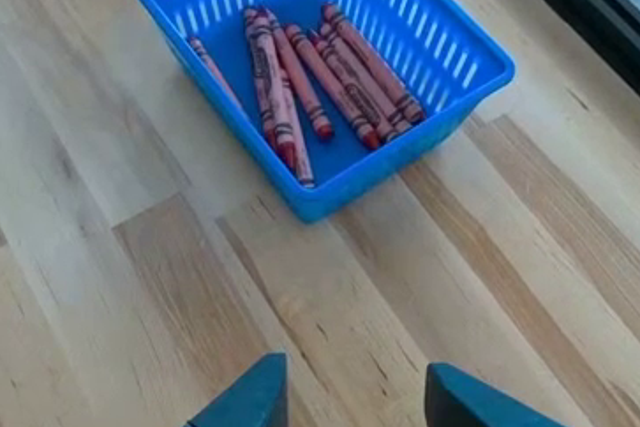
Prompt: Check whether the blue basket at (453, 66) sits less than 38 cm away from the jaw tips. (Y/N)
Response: Y

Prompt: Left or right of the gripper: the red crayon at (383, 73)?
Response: right

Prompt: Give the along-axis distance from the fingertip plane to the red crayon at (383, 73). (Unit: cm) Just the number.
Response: 21.8

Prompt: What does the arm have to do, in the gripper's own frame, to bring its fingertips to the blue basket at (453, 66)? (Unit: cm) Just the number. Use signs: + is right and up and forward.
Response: (5.3, 5.7, 19.2)

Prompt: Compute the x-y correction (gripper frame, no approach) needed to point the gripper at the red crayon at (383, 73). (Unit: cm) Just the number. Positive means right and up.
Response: (2.2, 5.4)

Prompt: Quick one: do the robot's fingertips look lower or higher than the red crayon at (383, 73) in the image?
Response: lower

